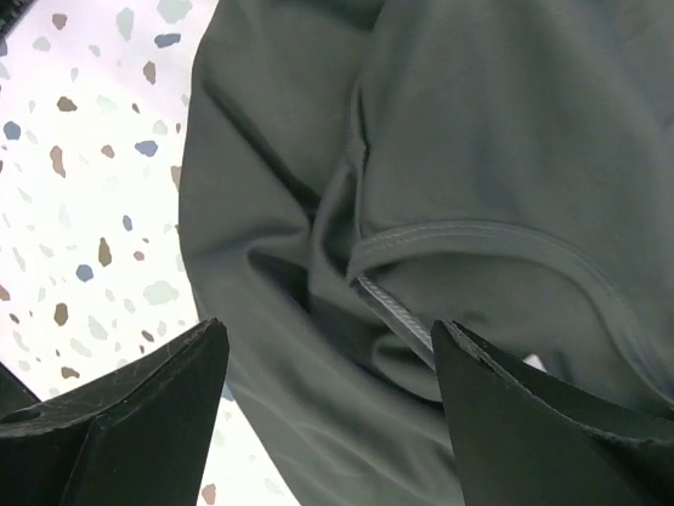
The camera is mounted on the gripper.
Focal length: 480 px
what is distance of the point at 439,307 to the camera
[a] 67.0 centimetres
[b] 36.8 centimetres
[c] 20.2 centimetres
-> c
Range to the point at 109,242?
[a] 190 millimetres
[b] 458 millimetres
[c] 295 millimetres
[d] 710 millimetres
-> c
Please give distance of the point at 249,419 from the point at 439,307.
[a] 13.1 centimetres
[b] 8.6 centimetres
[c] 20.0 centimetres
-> a
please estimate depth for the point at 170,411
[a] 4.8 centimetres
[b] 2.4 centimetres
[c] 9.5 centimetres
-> c
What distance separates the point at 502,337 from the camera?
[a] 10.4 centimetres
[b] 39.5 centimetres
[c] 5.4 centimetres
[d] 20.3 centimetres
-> d
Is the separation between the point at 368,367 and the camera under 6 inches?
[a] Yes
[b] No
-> b
